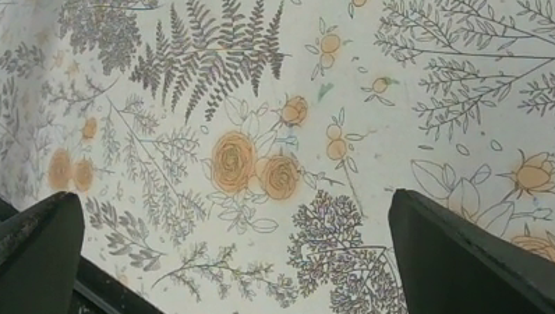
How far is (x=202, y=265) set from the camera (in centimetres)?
39.3

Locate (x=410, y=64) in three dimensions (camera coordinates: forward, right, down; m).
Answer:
(0.310, 0.067, -0.047)

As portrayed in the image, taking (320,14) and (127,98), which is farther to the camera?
(127,98)

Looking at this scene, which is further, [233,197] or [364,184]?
[233,197]

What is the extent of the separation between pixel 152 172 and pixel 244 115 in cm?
9.7

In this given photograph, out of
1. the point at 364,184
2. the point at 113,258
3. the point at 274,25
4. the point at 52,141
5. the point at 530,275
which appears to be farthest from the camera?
the point at 52,141

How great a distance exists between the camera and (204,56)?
413 millimetres

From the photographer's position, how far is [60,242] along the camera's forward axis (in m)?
0.130

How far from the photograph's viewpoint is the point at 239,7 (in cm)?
39.5

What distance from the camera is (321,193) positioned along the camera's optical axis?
33.8 centimetres

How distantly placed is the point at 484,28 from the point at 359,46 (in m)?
0.069

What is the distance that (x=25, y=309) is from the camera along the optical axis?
10.8cm

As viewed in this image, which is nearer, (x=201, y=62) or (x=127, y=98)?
(x=201, y=62)

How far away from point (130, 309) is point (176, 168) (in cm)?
11.2

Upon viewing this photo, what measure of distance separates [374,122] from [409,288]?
0.622 ft

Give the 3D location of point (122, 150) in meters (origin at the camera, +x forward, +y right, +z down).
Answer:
(0.467, -0.122, -0.006)

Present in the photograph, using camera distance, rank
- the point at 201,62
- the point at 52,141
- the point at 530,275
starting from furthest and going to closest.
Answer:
1. the point at 52,141
2. the point at 201,62
3. the point at 530,275

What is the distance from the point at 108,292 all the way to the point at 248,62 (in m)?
0.212

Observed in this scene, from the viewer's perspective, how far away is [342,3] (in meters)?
0.341

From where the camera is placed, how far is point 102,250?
0.469 metres

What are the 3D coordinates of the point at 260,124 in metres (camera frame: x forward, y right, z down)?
(0.374, -0.011, -0.020)

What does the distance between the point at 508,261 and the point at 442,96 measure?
0.680 feet

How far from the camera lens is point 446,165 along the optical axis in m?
0.292
